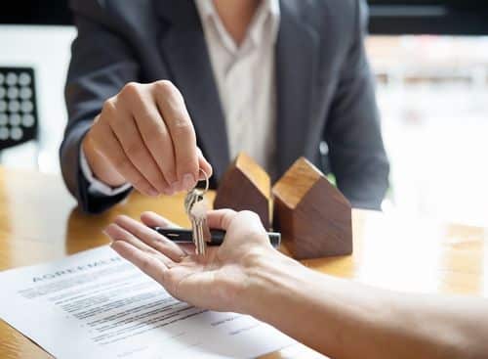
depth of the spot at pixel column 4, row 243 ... 128.3cm
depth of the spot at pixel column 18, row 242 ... 128.5cm
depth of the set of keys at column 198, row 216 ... 115.1cm
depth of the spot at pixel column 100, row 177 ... 137.8cm
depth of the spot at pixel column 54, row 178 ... 153.3cm
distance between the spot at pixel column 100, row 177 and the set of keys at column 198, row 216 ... 26.7cm
